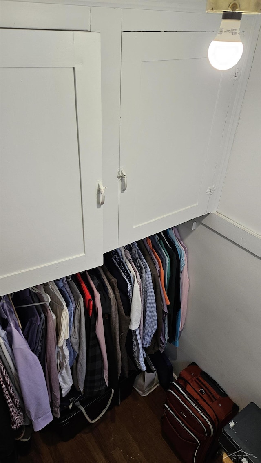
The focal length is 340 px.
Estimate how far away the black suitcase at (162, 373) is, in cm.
217.4
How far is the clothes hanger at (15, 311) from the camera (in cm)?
127.9
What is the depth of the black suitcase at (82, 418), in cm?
184.3
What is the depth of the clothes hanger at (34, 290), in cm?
132.2
